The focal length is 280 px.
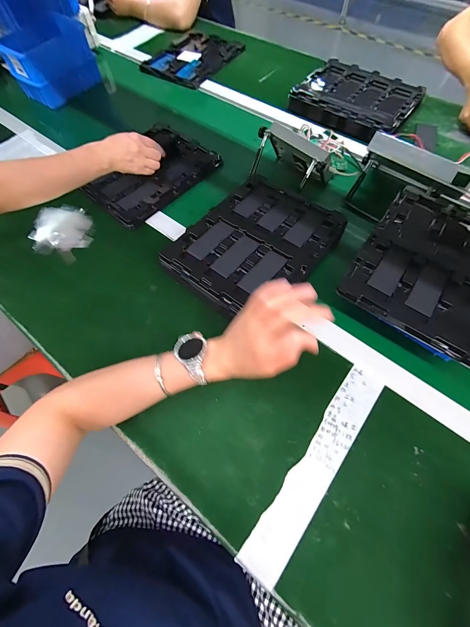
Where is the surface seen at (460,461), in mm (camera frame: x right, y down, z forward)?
(301, 198, 368)

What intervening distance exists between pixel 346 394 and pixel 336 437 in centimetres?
6.3

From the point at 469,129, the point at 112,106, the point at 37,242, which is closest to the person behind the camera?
the point at 37,242

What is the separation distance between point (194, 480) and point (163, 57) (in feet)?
3.738

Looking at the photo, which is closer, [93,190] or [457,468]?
[457,468]

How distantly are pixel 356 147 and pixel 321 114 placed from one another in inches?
5.96

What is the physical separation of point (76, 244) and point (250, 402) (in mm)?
457

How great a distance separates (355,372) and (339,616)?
283 millimetres

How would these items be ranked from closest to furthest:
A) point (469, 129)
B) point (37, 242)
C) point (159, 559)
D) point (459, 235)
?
point (159, 559), point (459, 235), point (37, 242), point (469, 129)

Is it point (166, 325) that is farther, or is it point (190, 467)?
point (166, 325)

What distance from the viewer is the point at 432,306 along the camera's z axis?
0.395 metres

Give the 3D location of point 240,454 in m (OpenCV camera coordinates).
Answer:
(0.007, 0.191, 0.376)

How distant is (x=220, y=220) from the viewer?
1.664 ft

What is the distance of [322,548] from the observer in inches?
13.02

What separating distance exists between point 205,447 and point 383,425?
25.3 cm

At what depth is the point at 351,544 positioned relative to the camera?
1.099ft

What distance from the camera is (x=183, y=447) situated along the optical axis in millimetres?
380

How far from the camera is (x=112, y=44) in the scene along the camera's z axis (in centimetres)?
90.5

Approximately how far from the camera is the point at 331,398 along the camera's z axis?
41.0 centimetres

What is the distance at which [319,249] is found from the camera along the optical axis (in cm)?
47.3

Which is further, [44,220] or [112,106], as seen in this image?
[112,106]

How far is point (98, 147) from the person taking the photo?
1.792 feet

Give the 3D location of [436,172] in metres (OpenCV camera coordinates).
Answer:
(0.354, -0.248, 0.486)
